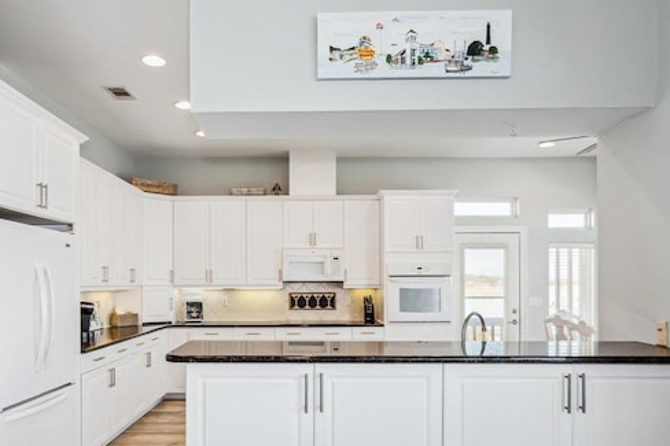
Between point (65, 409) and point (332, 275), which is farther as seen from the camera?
point (332, 275)

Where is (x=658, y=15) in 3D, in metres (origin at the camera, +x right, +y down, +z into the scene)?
(1.50, -0.96, 2.74)

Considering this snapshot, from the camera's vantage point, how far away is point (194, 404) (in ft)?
7.76

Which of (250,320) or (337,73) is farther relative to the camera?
(250,320)

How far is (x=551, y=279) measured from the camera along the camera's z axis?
693 centimetres

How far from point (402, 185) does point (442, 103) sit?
419 centimetres

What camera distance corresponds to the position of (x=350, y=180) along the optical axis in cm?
684

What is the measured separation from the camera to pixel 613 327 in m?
3.12

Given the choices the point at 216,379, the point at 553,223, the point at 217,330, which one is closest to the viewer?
the point at 216,379

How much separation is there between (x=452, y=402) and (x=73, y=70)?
11.3 feet

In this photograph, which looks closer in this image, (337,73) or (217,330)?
(337,73)

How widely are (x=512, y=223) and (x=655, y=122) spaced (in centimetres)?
425

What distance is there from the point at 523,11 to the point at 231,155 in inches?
178

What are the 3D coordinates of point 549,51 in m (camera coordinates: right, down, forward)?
(0.99, -0.79, 2.68)

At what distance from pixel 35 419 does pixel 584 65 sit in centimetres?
341

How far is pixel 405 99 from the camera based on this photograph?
2.66m

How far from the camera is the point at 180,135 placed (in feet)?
18.8

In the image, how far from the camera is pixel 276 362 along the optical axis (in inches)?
93.7

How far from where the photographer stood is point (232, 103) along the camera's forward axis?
2593mm

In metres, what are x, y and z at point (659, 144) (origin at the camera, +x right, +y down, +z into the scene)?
(1.54, -0.37, 2.78)

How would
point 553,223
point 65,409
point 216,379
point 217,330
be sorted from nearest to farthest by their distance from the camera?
point 216,379 < point 65,409 < point 217,330 < point 553,223

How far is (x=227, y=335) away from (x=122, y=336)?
1.40 meters

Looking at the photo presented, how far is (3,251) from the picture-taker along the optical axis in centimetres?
273
